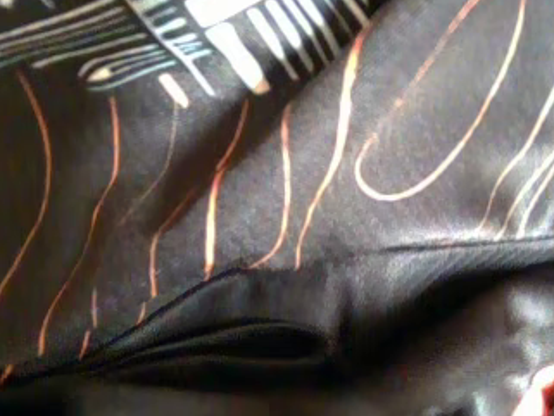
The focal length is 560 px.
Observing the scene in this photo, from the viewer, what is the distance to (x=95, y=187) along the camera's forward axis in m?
0.083

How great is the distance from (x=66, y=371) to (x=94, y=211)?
27 millimetres

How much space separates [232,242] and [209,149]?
0.015 meters

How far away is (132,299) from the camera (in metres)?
0.087

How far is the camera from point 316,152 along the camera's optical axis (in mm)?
85

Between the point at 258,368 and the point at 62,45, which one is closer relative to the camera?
the point at 62,45

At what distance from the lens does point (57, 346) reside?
0.086 m

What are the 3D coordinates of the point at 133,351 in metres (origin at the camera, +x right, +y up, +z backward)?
(-0.023, -0.023, -0.090)

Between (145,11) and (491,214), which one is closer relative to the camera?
(145,11)

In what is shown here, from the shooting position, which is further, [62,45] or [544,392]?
[544,392]

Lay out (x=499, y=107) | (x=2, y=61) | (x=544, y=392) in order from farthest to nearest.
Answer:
(x=544, y=392) > (x=499, y=107) > (x=2, y=61)

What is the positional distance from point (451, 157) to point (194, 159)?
1.71 inches

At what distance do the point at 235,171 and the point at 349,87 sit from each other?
21 millimetres

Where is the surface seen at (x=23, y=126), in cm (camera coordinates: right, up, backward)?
(-3.5, 1.1, -7.8)

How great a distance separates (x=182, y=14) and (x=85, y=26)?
0.013m

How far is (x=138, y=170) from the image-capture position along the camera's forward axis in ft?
0.277

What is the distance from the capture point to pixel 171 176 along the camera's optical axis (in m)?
0.085

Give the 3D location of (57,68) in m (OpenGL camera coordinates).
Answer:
(-0.030, 0.019, -0.077)

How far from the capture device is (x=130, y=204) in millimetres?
85

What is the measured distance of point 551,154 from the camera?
0.347 feet

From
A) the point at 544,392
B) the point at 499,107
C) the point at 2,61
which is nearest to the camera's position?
the point at 2,61

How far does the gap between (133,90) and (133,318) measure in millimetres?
35

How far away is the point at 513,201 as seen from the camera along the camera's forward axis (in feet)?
0.355
